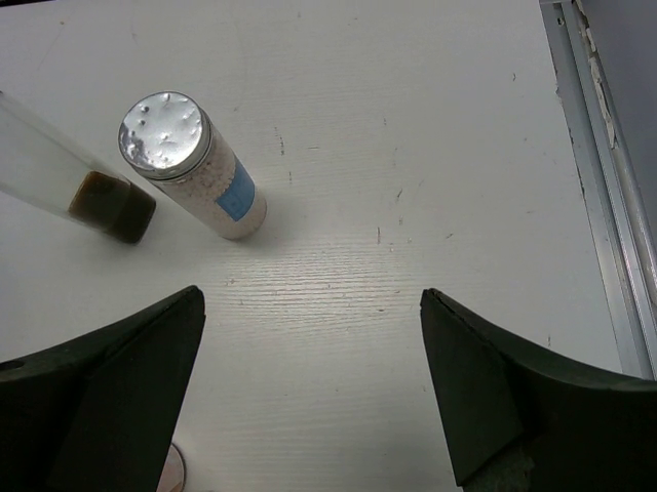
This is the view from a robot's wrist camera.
> For this image, is the camera closer to the spot at pixel [602, 367] or not, when compared with the spot at pixel [120, 334]?
no
> Length of the straight line joining the spot at pixel [120, 334] and the spot at pixel [558, 468]?
Approximately 93 mm.
> how far away is the spot at pixel [233, 460] from the camera in this shot
338 mm from the camera.
> what is distance of the spot at pixel [627, 86] to the camera
400 mm or so.
